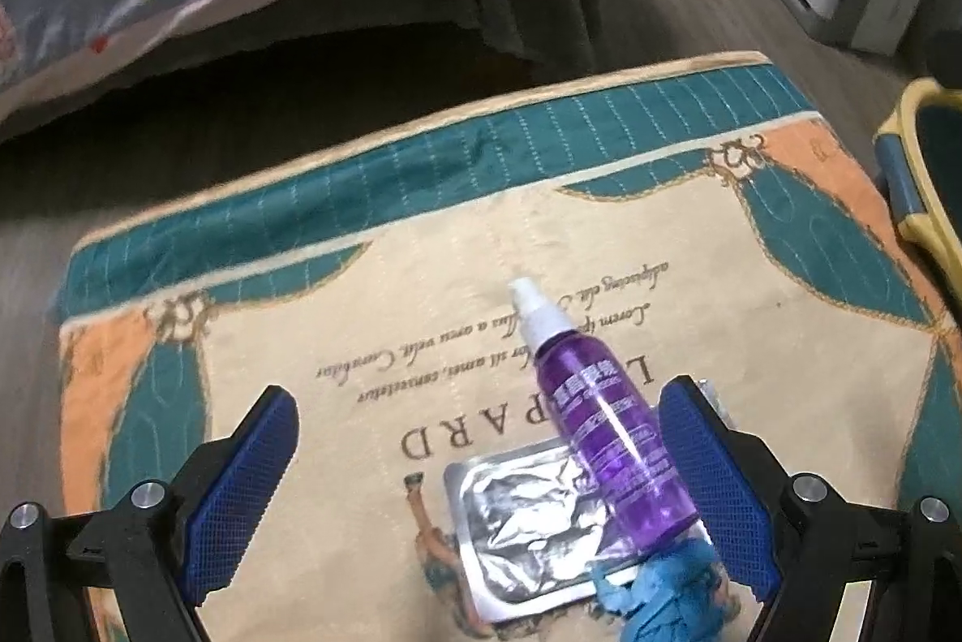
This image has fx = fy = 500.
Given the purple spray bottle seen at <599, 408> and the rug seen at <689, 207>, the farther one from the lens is the rug.
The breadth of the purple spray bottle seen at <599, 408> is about 3.2cm.
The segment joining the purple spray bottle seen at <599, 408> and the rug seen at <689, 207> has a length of 12.9cm.
